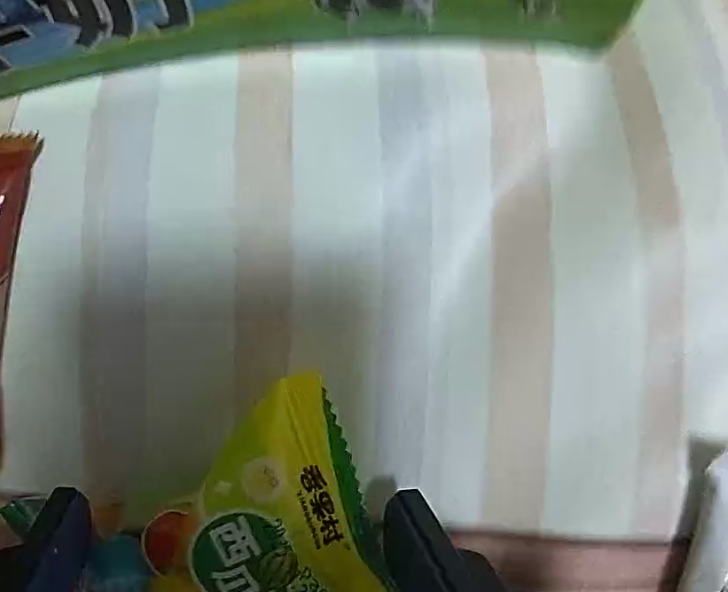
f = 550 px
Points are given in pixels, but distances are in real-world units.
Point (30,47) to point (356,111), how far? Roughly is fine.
0.09 m
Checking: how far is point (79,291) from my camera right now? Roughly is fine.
0.12 m
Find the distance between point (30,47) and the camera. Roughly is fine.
0.11 m
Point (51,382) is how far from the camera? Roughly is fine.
0.12 m
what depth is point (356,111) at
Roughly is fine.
0.13 m
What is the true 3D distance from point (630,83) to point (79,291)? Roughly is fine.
0.16 m
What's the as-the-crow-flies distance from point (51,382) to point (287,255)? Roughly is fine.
0.07 m
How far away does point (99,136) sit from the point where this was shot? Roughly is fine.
0.13 m
